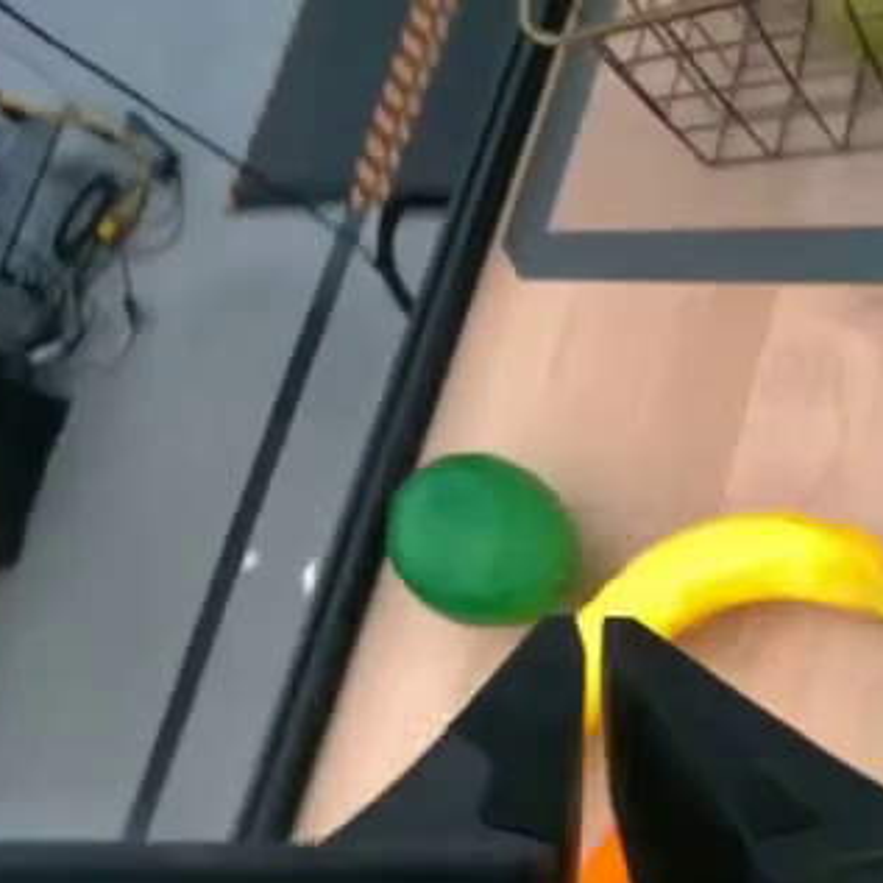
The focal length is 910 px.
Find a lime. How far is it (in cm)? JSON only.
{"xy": [483, 541], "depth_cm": 33.8}
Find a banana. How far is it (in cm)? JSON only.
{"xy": [767, 555], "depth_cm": 30.6}
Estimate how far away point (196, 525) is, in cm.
188.5
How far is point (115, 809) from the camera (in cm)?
176.0
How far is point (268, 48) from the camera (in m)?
2.301
